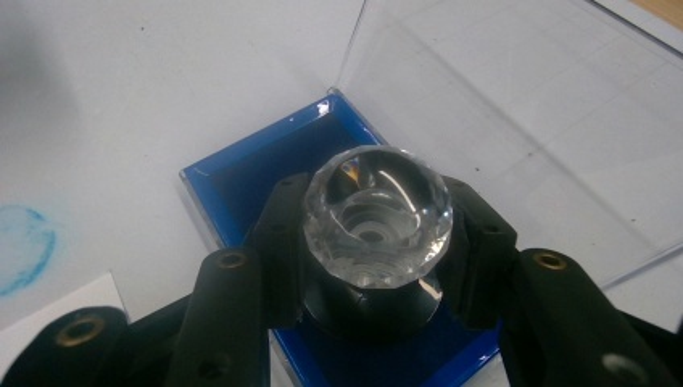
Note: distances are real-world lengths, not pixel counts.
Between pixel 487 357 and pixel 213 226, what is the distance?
0.12m

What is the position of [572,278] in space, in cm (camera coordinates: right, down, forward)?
(4.3, 1.6, 6.4)

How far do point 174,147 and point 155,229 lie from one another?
0.05 m

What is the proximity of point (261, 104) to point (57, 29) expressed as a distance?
0.15 meters

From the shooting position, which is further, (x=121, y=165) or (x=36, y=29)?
(x=36, y=29)

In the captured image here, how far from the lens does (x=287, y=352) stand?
0.12 m

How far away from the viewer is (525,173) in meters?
0.17

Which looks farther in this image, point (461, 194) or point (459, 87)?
point (459, 87)

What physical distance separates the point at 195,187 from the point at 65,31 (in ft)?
0.55

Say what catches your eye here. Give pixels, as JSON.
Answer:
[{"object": "stamp", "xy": [379, 218]}]

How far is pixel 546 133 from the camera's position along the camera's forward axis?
0.19 m

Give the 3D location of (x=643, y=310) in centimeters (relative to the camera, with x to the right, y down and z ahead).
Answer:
(12.5, 4.8, 14.4)

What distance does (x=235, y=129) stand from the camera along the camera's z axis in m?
0.19

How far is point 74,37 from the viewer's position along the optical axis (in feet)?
0.72

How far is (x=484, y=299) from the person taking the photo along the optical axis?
7.8 cm

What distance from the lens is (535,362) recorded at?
0.06 meters

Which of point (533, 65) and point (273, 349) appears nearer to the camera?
point (273, 349)

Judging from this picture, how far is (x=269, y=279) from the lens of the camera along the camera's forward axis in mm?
76
